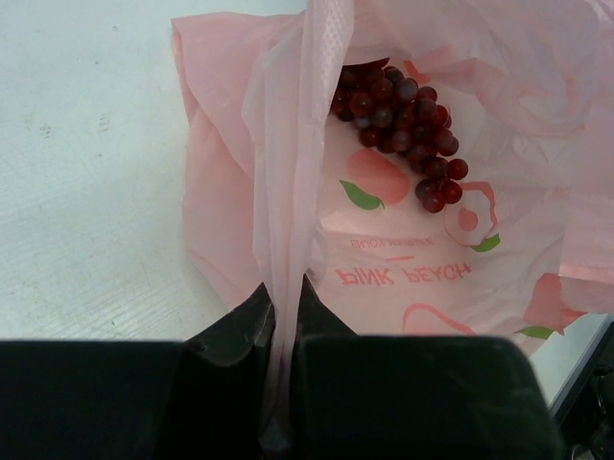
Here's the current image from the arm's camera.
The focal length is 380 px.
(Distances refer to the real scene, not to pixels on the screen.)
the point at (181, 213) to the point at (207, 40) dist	0.16 metres
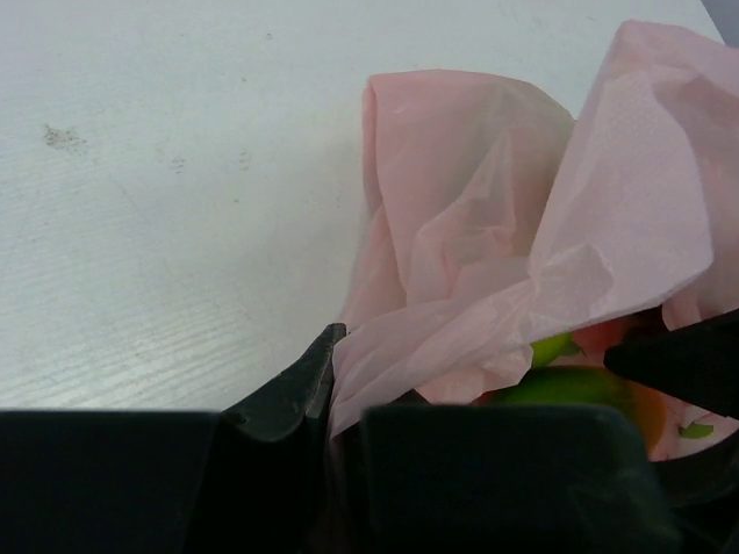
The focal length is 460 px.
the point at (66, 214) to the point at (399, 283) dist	0.18 metres
